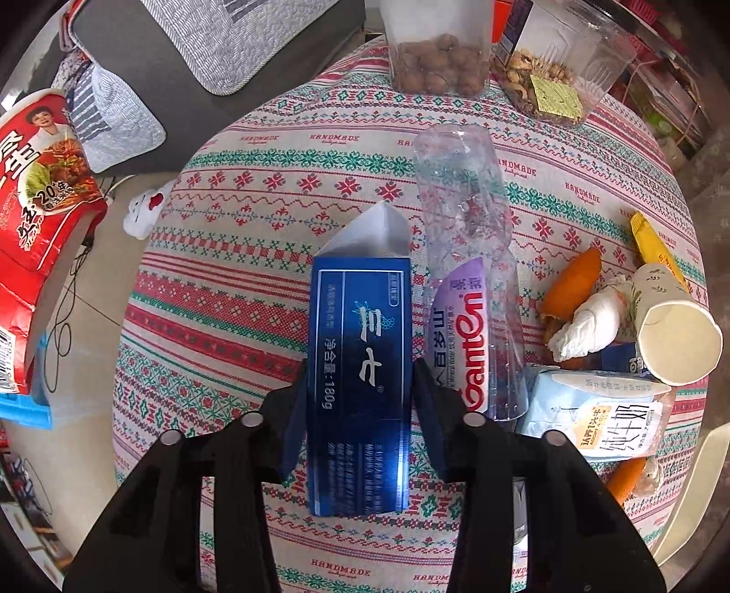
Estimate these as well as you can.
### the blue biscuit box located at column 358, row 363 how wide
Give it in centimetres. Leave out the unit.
3.8

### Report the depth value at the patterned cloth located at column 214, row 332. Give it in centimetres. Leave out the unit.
16.4

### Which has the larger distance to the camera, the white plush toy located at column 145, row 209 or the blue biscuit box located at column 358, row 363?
white plush toy

